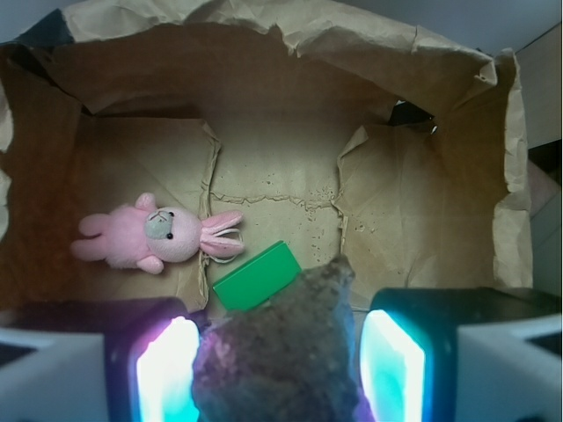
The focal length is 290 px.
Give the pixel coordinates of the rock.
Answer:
[282,352]

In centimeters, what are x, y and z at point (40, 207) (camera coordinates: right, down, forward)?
(-15.0, -0.5, 18.3)

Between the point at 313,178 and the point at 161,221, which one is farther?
the point at 313,178

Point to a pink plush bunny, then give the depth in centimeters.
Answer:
(155, 236), 18.3 centimeters

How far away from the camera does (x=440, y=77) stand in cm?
14.0

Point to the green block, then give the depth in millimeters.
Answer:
(256, 274), 216 millimeters

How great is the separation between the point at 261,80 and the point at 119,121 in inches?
4.53

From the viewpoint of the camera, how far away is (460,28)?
19.6 cm

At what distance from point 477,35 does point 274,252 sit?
0.743 feet

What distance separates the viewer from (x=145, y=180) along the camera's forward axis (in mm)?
221

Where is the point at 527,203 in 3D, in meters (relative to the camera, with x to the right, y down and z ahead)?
(0.123, -0.005, 0.127)

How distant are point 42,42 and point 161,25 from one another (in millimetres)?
47

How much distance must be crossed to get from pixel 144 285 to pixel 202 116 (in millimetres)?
139

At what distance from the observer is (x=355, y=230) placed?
0.24 m

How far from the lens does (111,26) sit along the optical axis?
0.11 metres

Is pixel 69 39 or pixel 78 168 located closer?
pixel 69 39

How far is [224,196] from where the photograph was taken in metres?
0.23

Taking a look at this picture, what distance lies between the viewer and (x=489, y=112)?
0.13 metres

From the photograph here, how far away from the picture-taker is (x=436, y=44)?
116 millimetres

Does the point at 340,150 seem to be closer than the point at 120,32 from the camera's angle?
No
